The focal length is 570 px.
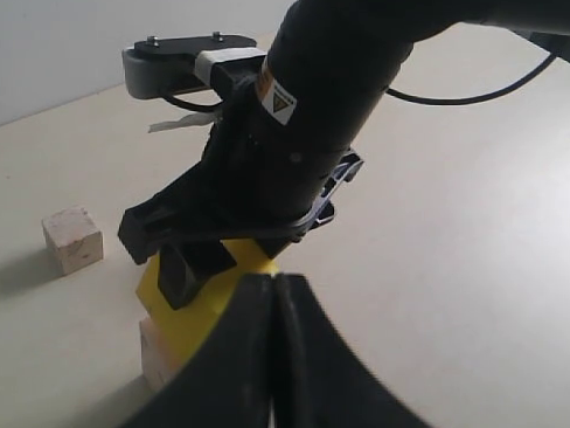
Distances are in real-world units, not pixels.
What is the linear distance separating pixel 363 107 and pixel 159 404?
21.7cm

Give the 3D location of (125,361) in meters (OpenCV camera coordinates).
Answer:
(-0.131, 0.120, 0.483)

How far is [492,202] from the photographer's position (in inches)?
26.23

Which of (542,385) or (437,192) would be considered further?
(437,192)

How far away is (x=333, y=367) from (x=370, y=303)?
0.478 m

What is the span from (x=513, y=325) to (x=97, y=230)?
1.289ft

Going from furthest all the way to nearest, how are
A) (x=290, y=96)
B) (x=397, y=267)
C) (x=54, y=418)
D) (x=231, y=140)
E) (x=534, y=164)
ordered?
(x=534, y=164), (x=397, y=267), (x=54, y=418), (x=231, y=140), (x=290, y=96)

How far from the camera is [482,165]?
0.708 metres

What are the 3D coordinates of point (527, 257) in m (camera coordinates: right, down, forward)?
(0.253, 0.045, 0.617)

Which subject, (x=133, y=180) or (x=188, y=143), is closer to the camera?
(x=133, y=180)

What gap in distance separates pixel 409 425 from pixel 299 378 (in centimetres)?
1.6

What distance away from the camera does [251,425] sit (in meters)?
0.070

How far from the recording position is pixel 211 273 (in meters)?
0.313

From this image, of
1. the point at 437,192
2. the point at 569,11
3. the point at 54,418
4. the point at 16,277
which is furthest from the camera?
the point at 437,192

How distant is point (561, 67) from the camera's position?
0.889 metres

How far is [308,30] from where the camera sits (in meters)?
0.248

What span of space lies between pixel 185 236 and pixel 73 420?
0.238 meters

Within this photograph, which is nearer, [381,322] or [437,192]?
[381,322]

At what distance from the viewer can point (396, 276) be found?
22.72 inches

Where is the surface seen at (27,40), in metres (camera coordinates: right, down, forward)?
(-0.275, -0.185, 0.599)

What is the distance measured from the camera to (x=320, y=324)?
96 mm

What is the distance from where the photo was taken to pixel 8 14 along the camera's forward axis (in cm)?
56.7

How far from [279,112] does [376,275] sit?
0.333 m
